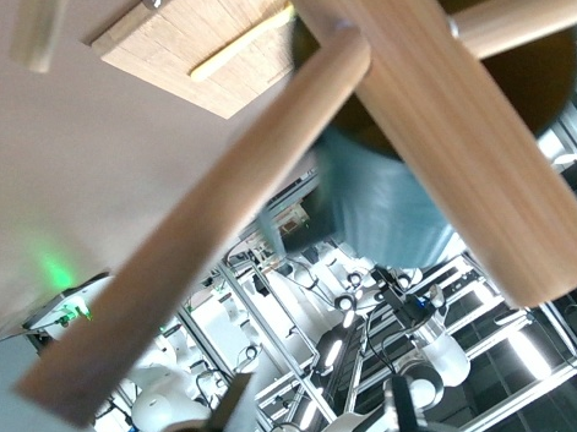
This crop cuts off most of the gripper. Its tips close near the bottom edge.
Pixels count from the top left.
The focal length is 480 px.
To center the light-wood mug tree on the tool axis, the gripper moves 2cm to the right and 10cm up.
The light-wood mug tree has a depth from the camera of 9cm.
